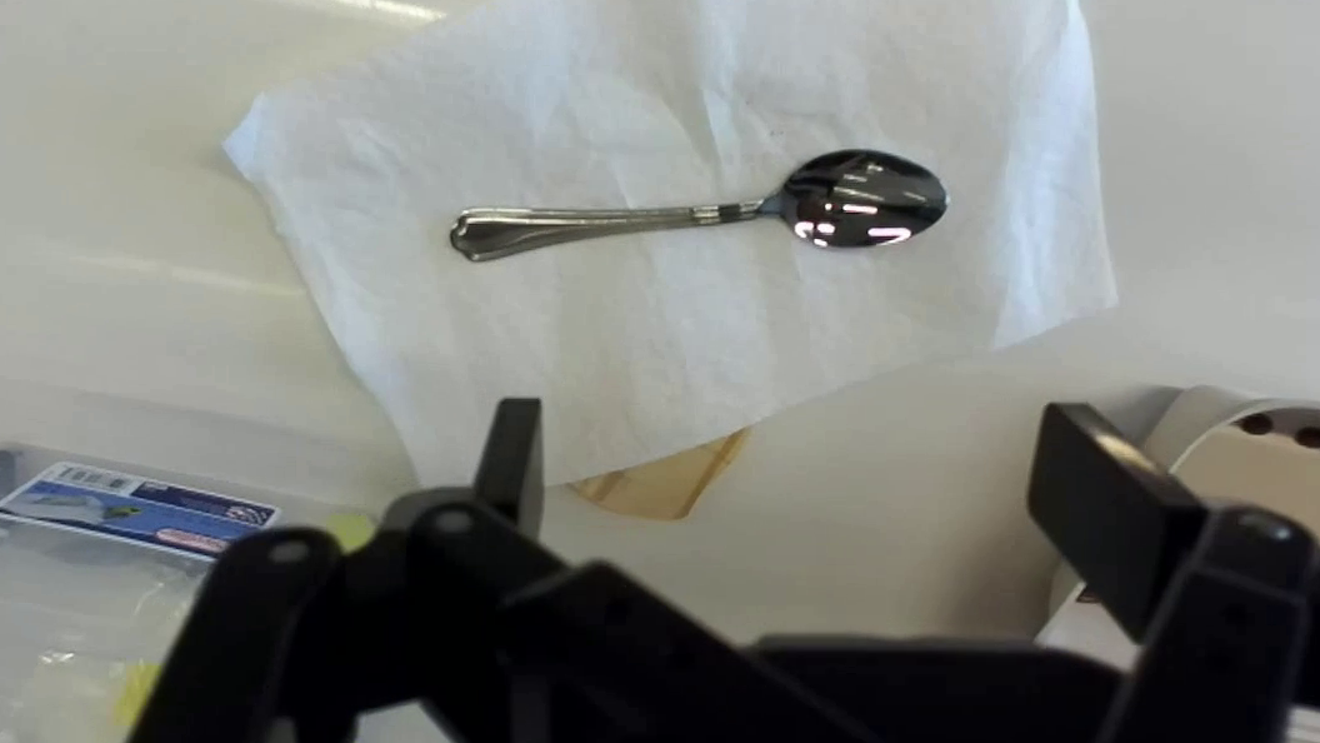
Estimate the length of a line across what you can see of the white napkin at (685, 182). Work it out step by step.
Real size ≈ 28.0 cm
Edges: (317, 301), (1088, 52)
Size in the image = √((1088 - 317)² + (301 - 52)²) = 810 px
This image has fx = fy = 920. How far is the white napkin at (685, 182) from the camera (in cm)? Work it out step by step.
Distance from the camera = focal length · real size / size in the image = 920 · 28.0 / 810 = 31.8 cm
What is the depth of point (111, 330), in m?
0.351
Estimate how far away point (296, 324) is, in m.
0.347
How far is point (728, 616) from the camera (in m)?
0.404
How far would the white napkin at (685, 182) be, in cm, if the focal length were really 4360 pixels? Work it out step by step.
Distance from the camera = focal length · real size / size in the image = 4360 · 28.0 / 810 = 150.7 cm
